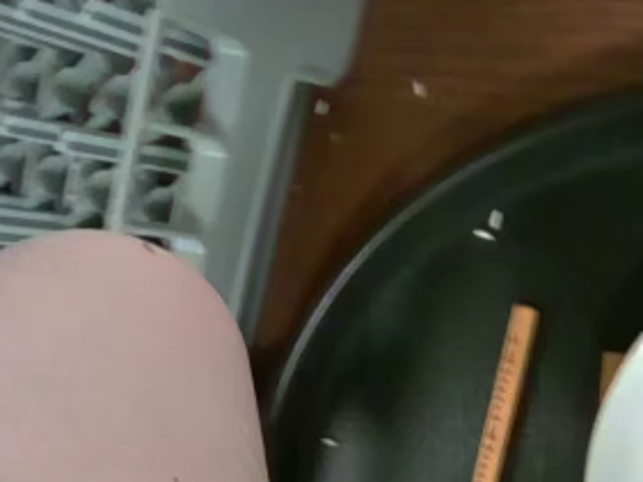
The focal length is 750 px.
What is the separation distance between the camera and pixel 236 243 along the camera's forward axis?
0.312 m

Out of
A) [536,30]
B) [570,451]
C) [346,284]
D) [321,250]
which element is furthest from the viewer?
[321,250]

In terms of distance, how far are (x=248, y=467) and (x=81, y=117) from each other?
1.276ft

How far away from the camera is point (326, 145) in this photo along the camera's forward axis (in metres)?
0.342

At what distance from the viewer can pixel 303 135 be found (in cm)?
34.9

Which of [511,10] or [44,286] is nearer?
[44,286]

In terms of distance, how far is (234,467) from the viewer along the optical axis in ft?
0.280

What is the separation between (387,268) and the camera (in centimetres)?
30.9

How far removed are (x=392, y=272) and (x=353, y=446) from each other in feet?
0.252

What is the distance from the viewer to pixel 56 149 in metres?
0.448

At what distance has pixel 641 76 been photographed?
26.2cm

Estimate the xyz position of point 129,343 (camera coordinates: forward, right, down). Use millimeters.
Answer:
(93, -24, 13)

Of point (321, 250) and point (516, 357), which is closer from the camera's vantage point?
point (516, 357)

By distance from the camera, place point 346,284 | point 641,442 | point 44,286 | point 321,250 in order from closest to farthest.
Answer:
point 44,286 < point 641,442 < point 346,284 < point 321,250

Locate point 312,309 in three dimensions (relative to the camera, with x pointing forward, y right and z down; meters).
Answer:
(0.316, -0.004, 0.029)

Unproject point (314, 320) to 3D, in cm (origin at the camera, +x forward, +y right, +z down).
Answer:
(31.6, -0.3, 3.4)

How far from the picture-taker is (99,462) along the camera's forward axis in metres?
0.068

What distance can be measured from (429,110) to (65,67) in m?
0.250

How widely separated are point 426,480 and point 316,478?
0.183ft

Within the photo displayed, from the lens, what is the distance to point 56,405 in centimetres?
7.2

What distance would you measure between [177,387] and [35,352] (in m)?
0.019
